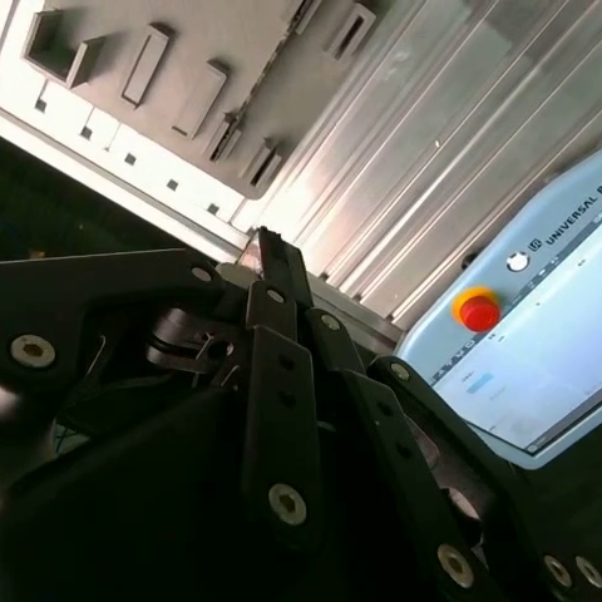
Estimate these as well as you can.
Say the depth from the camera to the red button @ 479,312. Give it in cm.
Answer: 40.0 cm.
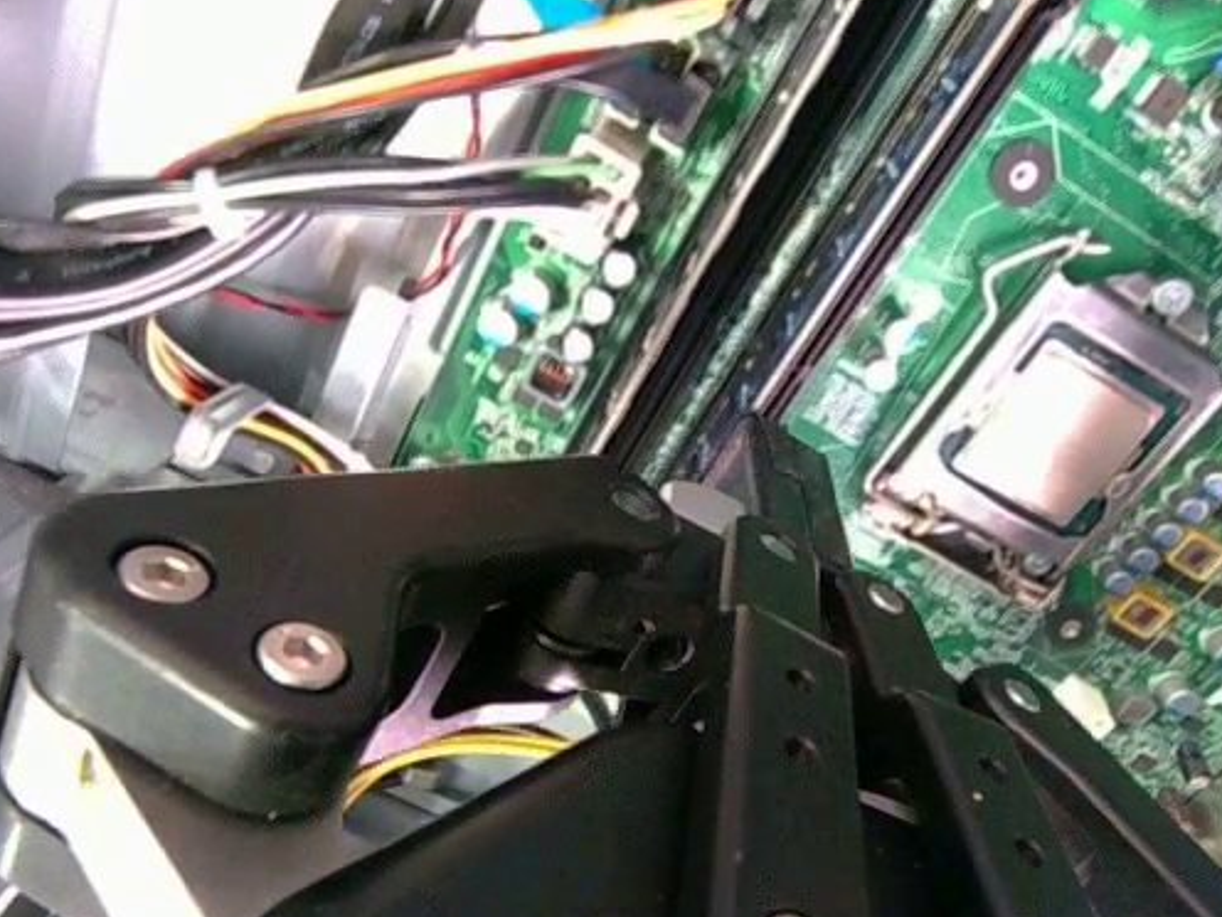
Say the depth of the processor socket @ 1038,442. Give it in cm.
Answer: 20.3 cm.
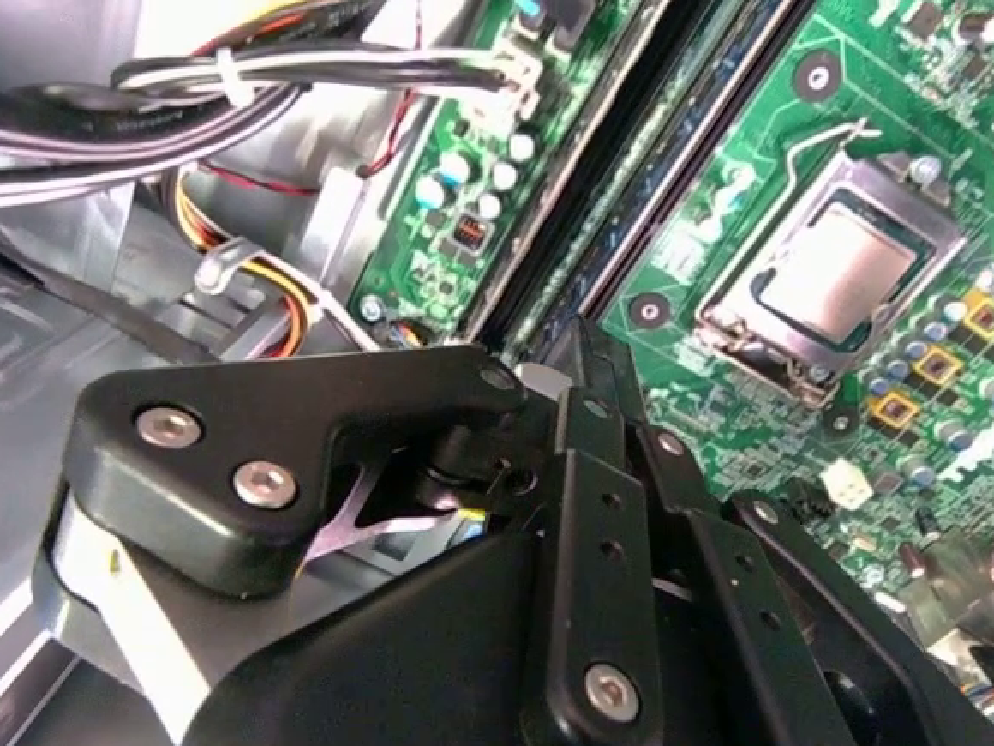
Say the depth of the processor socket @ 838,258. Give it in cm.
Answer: 18.9 cm.
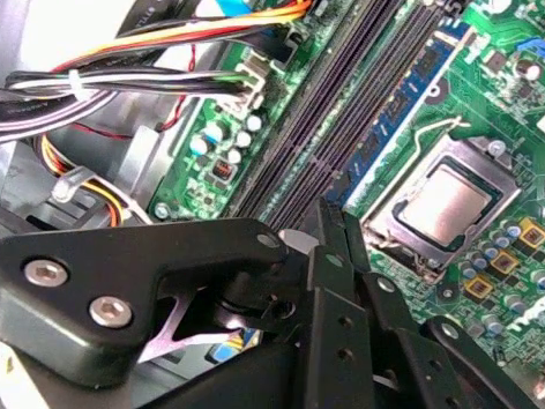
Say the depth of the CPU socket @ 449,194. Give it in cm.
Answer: 21.1 cm.
